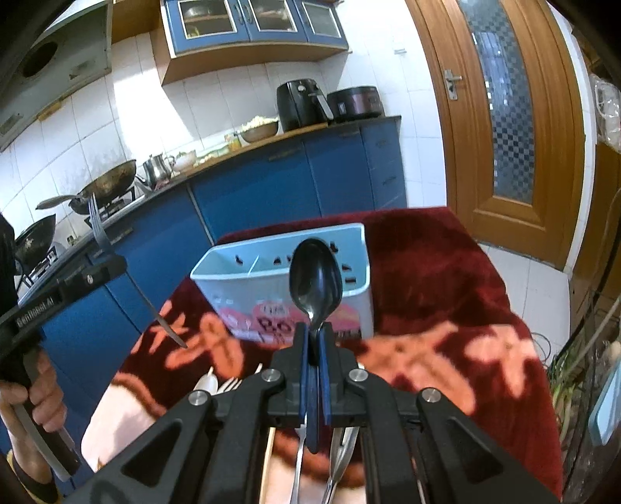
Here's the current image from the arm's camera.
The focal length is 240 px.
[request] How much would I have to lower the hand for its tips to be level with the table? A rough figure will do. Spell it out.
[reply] eleven centimetres
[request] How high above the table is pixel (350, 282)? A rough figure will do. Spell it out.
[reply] three centimetres
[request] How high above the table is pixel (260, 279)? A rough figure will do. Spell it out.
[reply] ten centimetres
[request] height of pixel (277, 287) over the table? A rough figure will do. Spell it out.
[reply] nine centimetres
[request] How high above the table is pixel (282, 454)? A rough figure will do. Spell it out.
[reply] zero centimetres
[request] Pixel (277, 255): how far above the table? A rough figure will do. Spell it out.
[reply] eight centimetres
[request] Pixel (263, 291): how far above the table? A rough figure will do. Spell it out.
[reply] eight centimetres
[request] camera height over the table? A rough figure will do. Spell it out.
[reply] twenty-one centimetres
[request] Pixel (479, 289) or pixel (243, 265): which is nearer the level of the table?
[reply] pixel (479, 289)
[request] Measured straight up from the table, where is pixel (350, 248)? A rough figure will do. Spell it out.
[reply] eight centimetres
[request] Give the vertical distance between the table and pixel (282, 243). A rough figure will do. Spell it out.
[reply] ten centimetres
